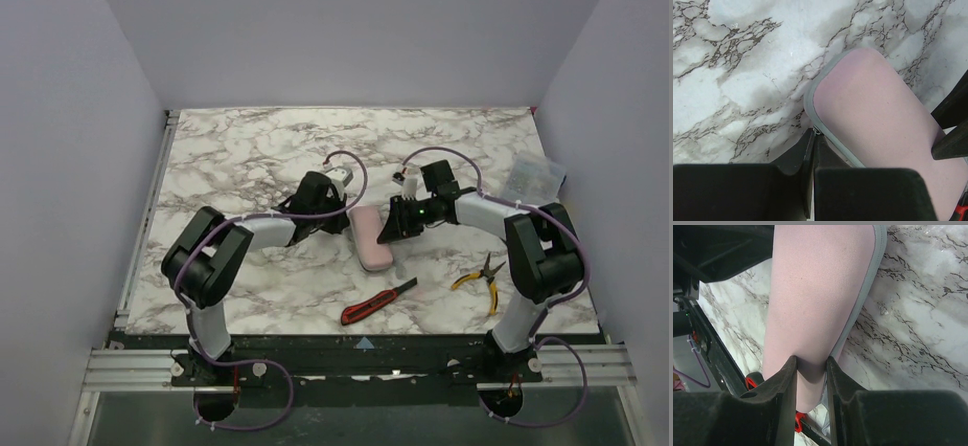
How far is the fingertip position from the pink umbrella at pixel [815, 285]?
0.064m
